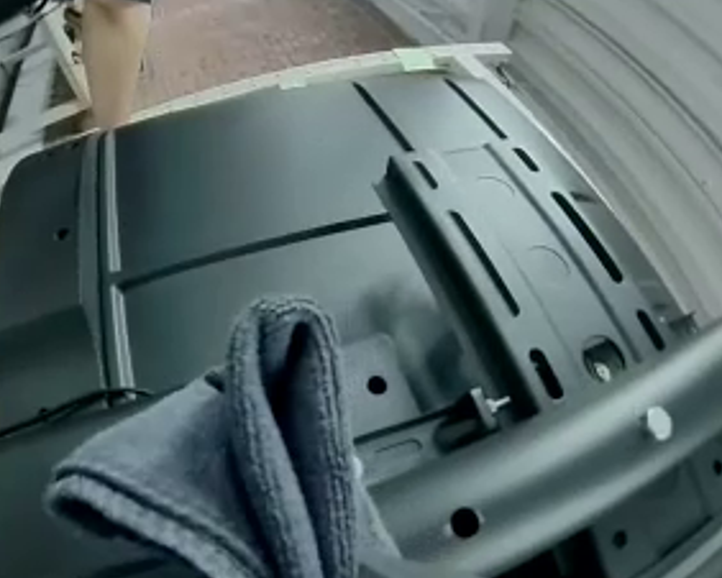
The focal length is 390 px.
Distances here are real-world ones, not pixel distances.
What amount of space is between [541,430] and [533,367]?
64 millimetres

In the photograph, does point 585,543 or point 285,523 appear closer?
point 285,523

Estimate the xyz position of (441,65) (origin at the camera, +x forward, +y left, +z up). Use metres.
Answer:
(0.914, -0.203, 0.543)

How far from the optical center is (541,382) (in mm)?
196

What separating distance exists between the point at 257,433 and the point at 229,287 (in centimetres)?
24.8

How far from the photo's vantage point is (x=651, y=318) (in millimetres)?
229

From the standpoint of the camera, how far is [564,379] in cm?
19.8

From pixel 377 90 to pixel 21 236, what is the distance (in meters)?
0.45

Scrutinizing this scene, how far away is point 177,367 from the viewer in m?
0.26

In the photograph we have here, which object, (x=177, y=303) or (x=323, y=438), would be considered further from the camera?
(x=177, y=303)

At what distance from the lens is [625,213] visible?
5.579 feet

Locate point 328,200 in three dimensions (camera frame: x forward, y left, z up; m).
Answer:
(0.373, 0.029, 0.085)

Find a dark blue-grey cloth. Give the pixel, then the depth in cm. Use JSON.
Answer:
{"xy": [252, 487], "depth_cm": 7.0}

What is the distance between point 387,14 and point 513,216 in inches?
114.92

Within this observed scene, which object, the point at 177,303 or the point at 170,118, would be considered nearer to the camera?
the point at 177,303

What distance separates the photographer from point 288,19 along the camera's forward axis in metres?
2.50

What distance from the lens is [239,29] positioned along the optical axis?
2.39m

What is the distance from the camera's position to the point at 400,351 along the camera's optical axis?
0.29m
